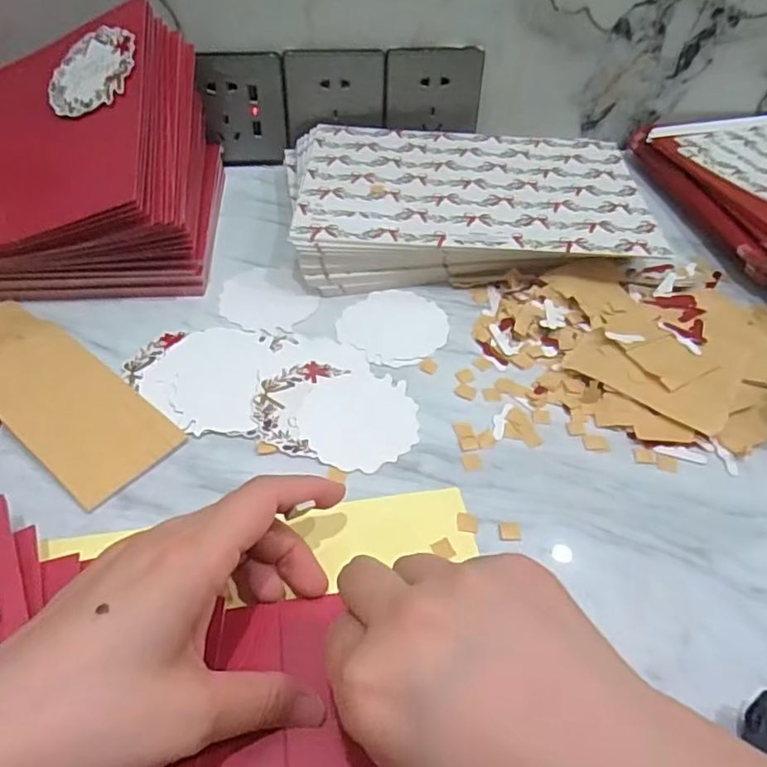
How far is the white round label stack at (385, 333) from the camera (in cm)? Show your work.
Edge pixels: (335, 328), (449, 328)
Physical size ≈ 7.7 cm
Size in the image = 449 − 335 = 114 px
Focal length ≈ 590 px
Distance from the camera = focal length × physical size / size in the image = 590 × 7.7 / 114 = 39.9 cm
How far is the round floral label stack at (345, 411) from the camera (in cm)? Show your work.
Edge pixels: (252, 405), (419, 431)
Physical size ≈ 9.8 cm
Size in the image = √((419 − 252)² + (431 − 405)²) = 169 px
Distance from the camera = focal length × physical size / size in the image = 590 × 9.8 / 169 = 34.2 cm
